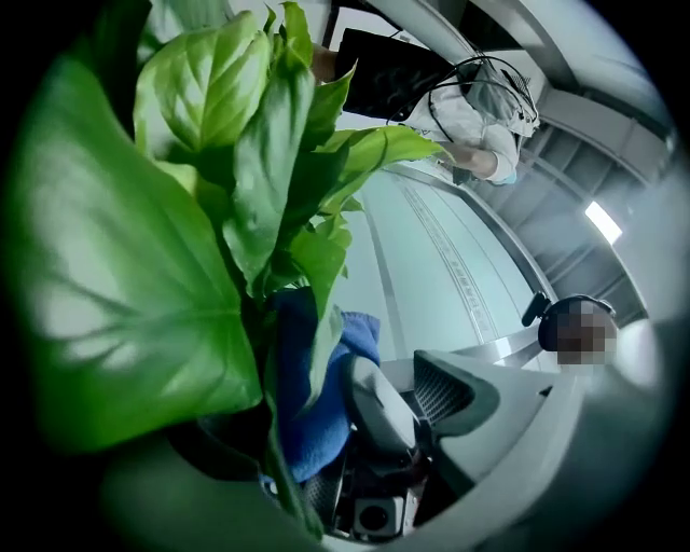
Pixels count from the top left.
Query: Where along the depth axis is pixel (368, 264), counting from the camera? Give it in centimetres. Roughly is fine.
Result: 75
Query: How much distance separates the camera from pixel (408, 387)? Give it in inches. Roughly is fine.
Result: 14
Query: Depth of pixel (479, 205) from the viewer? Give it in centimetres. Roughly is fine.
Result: 182
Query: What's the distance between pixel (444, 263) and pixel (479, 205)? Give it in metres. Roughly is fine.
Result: 1.84
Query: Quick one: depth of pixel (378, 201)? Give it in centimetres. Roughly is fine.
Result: 119
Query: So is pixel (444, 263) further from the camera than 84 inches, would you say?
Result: No
